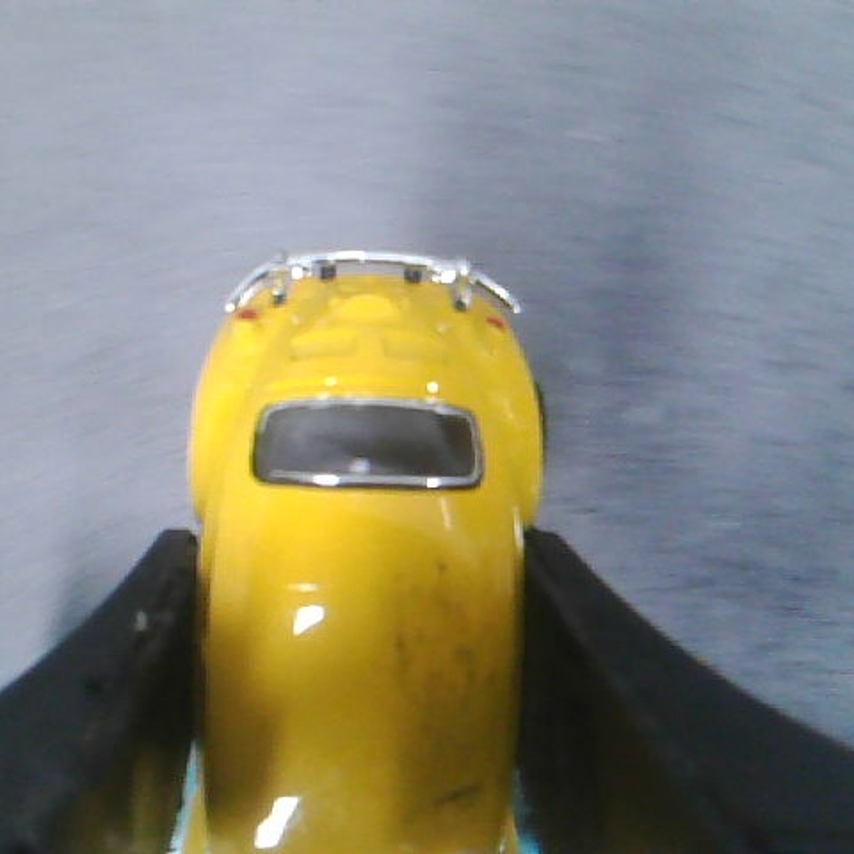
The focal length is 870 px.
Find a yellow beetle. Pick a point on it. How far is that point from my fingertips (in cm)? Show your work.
Where the fingertips would meet: pixel (353, 641), depth ≈ 11.6 cm
Yellow beetle: pixel (365, 440), depth ≈ 9.6 cm
Forward = object depth − fingertip depth = 9.6 − 11.6 = -2.0 cm
Right of the fingertips ≈ 0.1 cm
Down from the fingertips ≈ -2.8 cm
Straight-line distance = √(forward² + right² + down²) = √((-2.0)² + 0.1² + (-2.8)²) = 3.4 cm
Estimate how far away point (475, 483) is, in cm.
9.6
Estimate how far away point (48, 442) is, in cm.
36.9
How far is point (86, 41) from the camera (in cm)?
37.5
